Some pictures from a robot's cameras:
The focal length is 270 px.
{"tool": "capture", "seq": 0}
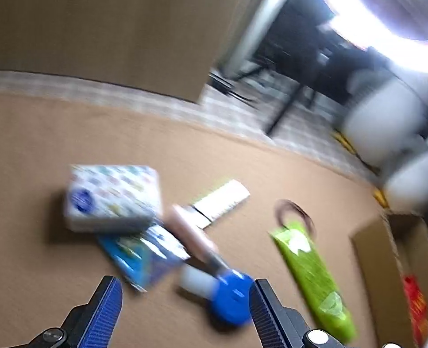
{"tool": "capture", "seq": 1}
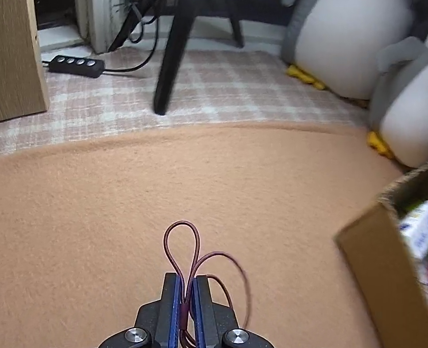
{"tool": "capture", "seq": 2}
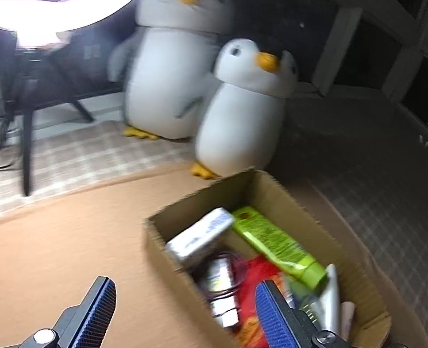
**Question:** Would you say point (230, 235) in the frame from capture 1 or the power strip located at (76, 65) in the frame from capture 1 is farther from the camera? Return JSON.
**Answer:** {"estimate": "power strip located at (76, 65) in the frame from capture 1"}

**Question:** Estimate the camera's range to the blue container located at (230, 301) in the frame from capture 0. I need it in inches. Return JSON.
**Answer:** {"estimate_in": 8.5}

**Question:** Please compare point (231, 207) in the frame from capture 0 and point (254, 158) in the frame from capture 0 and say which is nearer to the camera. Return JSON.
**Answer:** {"estimate": "point (231, 207) in the frame from capture 0"}

